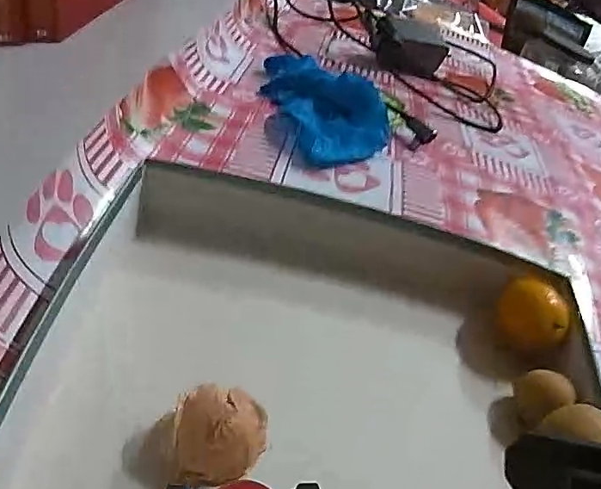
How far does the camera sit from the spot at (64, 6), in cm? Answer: 178.2 centimetres
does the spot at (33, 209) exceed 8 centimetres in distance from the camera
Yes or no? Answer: Yes
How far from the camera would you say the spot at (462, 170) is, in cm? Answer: 35.8 centimetres
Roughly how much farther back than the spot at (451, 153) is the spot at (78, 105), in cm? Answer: 106.1 centimetres
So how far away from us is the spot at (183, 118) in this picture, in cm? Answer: 32.4 centimetres
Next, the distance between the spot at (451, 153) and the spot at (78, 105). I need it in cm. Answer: 134.5 centimetres
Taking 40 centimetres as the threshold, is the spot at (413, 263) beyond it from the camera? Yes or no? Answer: No
